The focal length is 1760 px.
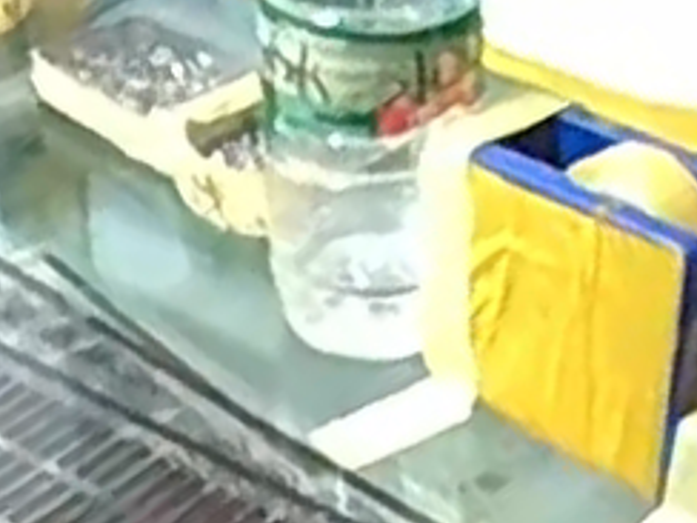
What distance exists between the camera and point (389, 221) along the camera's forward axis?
56.9cm

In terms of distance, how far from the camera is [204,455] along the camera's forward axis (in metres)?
0.507

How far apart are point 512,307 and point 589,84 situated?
0.252 m

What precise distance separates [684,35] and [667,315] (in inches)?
10.87

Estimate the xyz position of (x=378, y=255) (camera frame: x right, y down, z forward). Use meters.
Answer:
(0.009, -0.002, 0.565)

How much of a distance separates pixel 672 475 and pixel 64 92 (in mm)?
322

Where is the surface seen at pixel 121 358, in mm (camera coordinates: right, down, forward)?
(-72, 31, 551)

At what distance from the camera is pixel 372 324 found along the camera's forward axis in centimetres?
55.6

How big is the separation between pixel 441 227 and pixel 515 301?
0.051 metres

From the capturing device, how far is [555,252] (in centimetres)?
48.0

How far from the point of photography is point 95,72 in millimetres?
727

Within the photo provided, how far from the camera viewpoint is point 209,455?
1.665ft

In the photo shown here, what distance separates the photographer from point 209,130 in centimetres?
64.6

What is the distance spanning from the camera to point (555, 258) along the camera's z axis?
0.480m

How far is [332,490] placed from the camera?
0.495 metres

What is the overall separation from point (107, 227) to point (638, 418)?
582mm

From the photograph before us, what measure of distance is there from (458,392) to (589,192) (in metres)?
0.087

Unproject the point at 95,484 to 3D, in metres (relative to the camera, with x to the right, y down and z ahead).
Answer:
(-0.072, 0.064, 0.496)
